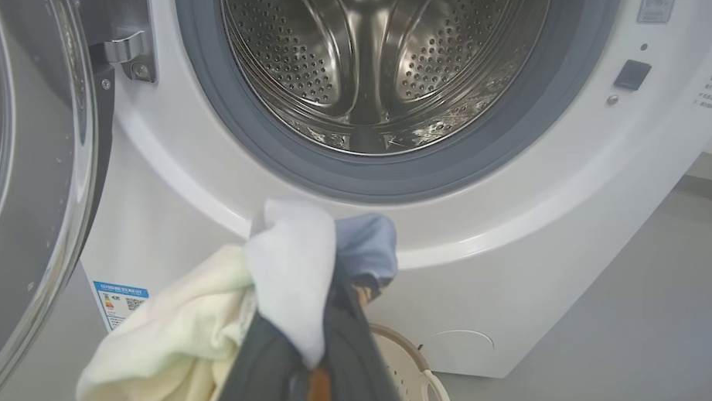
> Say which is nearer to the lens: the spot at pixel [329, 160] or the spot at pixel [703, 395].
The spot at pixel [329, 160]
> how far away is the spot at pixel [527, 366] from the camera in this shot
Around 612 mm
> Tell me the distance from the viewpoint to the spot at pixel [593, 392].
Around 601 mm
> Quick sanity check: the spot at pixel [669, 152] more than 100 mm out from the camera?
Yes
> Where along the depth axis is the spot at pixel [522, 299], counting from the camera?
Around 453 mm
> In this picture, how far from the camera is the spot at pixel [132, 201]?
Around 338 mm
